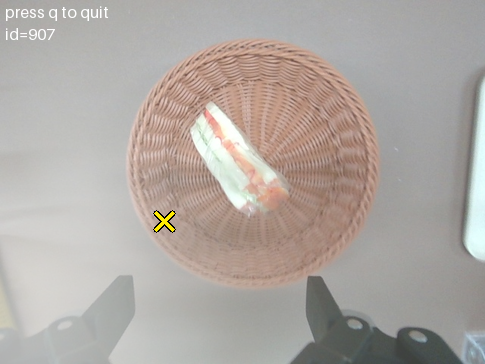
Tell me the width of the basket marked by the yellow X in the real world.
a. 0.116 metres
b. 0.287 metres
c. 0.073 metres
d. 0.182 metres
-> b. 0.287 metres
